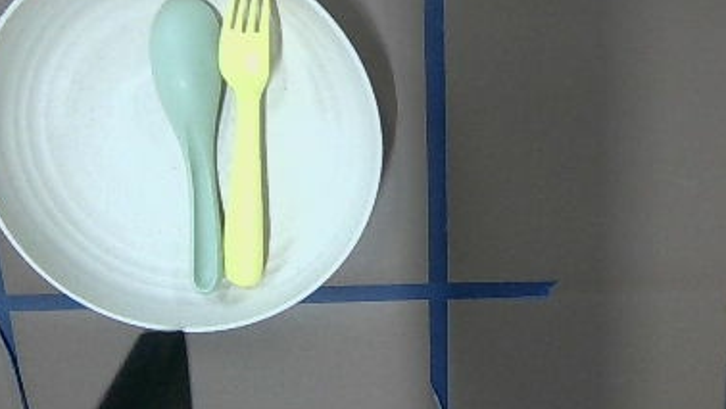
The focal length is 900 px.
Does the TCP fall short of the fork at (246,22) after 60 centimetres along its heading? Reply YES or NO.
NO.
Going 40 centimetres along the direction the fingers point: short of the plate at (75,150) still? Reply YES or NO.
NO.
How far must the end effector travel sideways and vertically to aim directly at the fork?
Left by 8.7 centimetres and up by 3.5 centimetres.
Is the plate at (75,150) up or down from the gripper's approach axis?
Down.
